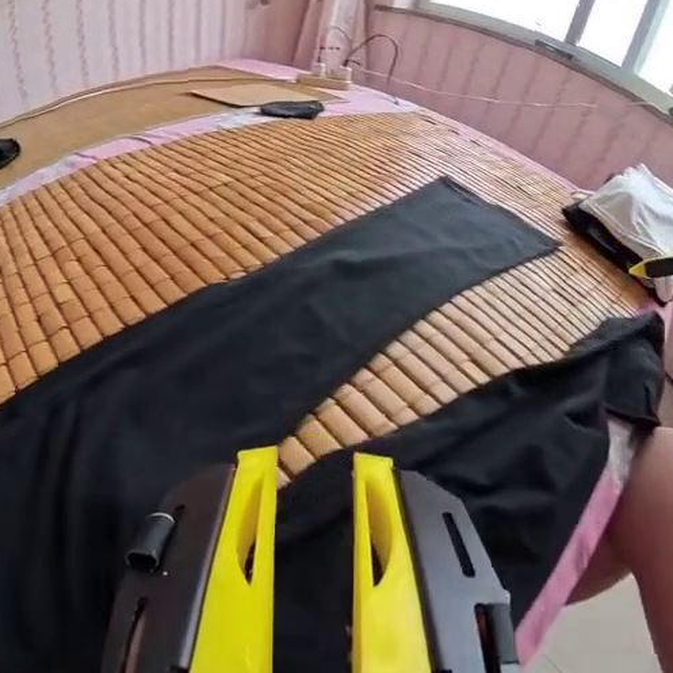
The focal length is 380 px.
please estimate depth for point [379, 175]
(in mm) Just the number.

881

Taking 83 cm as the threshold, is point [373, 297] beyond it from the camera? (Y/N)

N

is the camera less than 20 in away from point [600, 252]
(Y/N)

N

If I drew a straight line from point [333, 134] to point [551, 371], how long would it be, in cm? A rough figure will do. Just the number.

93

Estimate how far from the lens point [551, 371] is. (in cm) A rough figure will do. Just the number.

45

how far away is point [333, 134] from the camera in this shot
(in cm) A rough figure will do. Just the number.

108

